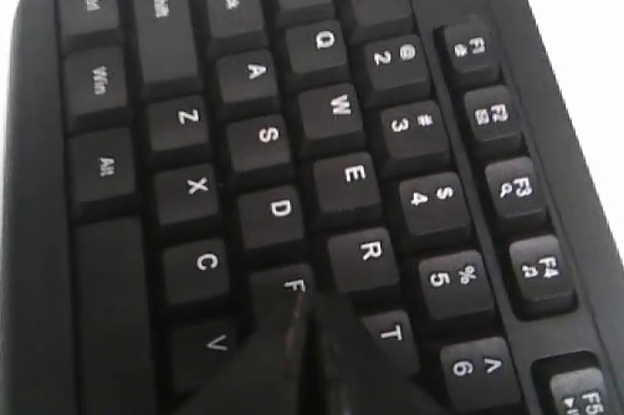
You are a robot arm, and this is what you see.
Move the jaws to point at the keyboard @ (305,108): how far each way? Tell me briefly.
Shift it 0 mm left and 41 mm up.
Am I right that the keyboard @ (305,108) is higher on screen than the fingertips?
Yes.
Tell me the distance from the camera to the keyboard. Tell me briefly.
Approximately 152 mm.
